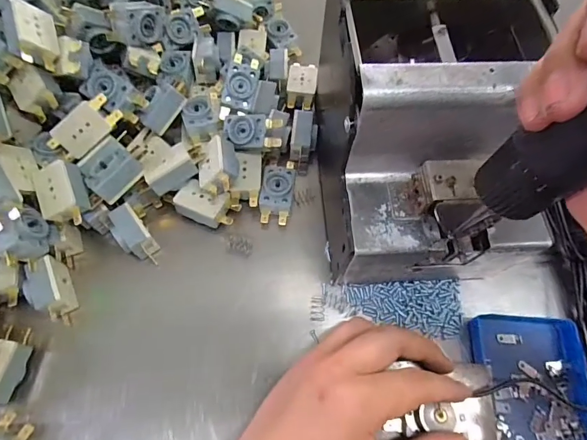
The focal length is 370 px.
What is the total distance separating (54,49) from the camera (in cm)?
26.8

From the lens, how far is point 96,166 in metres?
0.272

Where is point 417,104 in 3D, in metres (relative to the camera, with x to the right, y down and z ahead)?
(0.062, -0.058, 0.187)

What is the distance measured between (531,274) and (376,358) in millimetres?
172

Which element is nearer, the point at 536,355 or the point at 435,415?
the point at 435,415

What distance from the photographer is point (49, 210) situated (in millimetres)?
263

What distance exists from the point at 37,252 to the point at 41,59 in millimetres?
139

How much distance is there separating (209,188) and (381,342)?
163 millimetres

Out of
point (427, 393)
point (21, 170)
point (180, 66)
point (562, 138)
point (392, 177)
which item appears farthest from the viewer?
point (180, 66)

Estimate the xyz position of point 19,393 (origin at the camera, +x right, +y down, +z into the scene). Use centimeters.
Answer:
(-18.3, 11.5, 24.6)

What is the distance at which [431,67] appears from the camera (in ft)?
0.619

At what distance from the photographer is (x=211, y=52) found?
0.322m

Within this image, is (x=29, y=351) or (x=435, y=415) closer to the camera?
(x=435, y=415)

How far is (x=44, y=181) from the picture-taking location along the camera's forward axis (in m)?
0.264

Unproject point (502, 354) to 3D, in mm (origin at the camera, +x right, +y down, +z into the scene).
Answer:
(149, 96, 265)

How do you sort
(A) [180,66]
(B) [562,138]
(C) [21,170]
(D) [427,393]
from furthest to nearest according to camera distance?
(A) [180,66] → (C) [21,170] → (D) [427,393] → (B) [562,138]

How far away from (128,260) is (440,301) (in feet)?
0.800

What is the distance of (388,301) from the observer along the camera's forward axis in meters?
0.280

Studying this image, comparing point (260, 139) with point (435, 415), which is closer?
point (435, 415)

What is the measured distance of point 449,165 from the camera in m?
0.209

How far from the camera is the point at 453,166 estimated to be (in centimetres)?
20.8

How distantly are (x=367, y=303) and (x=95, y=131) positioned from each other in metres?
0.244

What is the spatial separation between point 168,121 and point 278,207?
0.113m
